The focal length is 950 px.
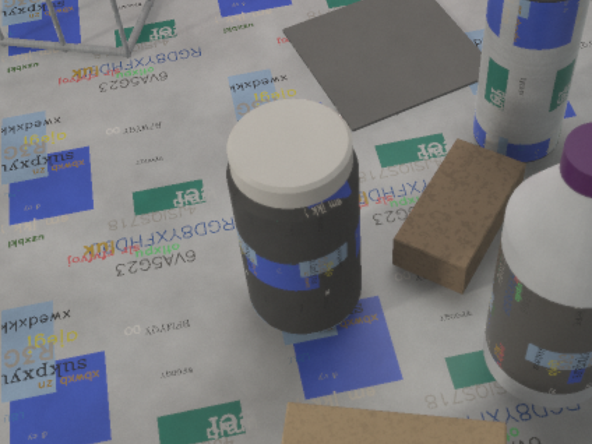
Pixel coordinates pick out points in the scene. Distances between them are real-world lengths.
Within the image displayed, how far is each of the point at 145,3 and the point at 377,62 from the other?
0.179 metres

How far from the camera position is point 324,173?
0.424m

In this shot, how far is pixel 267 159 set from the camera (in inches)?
16.99

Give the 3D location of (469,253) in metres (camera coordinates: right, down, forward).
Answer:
(0.094, 0.017, 0.516)

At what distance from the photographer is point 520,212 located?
41.2 centimetres

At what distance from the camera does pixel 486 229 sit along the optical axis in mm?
524

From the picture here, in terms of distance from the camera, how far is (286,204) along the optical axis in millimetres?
428

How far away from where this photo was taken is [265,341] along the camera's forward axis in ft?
1.709

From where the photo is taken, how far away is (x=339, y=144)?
1.424 feet

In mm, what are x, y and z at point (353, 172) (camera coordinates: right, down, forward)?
(27, -23, 447)

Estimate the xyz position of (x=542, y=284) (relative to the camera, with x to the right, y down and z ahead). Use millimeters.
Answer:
(105, 26, 408)

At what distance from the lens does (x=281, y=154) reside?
1.420ft

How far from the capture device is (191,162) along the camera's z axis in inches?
23.71

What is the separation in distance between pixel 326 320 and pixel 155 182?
0.156 m
